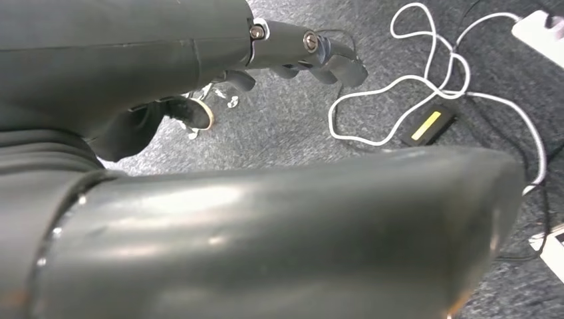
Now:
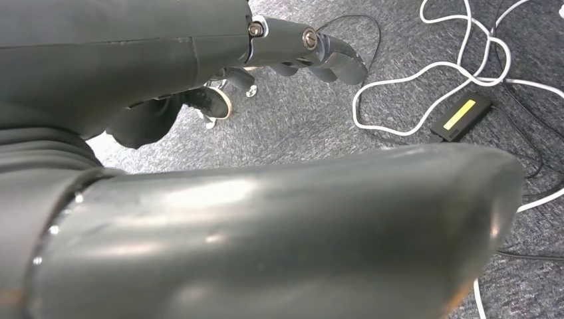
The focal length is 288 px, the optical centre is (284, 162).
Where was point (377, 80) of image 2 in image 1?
[352, 91]
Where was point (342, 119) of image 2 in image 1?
[319, 129]
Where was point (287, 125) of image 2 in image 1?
[267, 135]
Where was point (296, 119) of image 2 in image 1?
[276, 130]
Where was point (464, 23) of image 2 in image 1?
[430, 39]
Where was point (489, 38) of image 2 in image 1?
[452, 54]
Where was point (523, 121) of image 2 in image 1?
[483, 131]
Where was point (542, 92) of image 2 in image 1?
[499, 104]
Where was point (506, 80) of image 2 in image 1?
[467, 93]
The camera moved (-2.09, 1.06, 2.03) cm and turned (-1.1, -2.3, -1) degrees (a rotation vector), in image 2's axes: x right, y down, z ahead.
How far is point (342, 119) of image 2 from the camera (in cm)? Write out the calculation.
In image 1: (319, 129)
Lens distortion: small
With the camera's turn undone = (319, 129) rotated by (1.1, 2.3, 1) degrees = (332, 124)
Parallax in x = 332 - 342 = -10 px
Pixels from centre = 332 - 284 = 48 px
Depth = (focal length * move right - pixels from centre * move ahead) / parallax = (288 * (-2.09) - 48 * 2.03) / (-10) = (-601.92 - 97.44) / (-10) = -699.36 / (-10) = 69.9 cm
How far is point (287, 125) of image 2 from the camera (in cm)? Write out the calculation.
In image 1: (267, 135)
Lens distortion: small
With the camera's turn undone = (267, 135) rotated by (1.1, 2.3, 1) degrees = (279, 129)
Parallax in x = 279 - 287 = -8 px, too small to triangulate
Estimated depth ~ 78.3 cm
